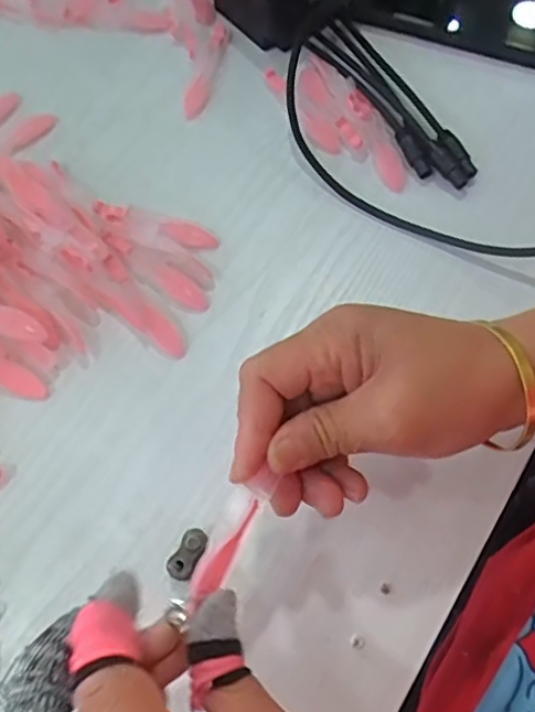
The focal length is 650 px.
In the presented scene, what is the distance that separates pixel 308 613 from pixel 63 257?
22.8 centimetres

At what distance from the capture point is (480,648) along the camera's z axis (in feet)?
1.12

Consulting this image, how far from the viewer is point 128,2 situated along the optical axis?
466 mm

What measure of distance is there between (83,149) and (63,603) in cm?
27.4

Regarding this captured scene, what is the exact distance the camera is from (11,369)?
352 mm

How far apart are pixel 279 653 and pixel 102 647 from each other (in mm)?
107

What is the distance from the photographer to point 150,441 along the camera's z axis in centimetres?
33.1

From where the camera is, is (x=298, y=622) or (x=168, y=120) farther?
(x=168, y=120)

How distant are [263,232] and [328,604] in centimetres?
20.8

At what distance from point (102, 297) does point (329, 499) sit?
0.595ft

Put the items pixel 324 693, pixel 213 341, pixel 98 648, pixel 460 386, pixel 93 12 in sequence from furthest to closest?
pixel 93 12 > pixel 213 341 > pixel 324 693 > pixel 460 386 > pixel 98 648

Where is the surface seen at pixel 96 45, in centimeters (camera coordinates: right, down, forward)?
(-11.6, -21.2, 46.0)

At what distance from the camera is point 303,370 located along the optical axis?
0.24 meters

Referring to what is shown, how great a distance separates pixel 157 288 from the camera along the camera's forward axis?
370 millimetres

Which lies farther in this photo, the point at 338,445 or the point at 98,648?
the point at 338,445

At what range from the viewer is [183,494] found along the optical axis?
0.32 meters

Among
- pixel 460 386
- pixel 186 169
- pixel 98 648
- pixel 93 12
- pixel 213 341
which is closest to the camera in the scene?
pixel 98 648

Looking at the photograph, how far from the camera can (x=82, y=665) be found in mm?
200

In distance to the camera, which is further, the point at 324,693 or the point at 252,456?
the point at 324,693

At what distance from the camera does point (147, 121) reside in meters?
0.43

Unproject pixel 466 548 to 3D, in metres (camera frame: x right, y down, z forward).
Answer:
(0.093, 0.090, 0.298)

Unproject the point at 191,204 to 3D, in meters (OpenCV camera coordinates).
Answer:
(-0.045, -0.091, 0.397)
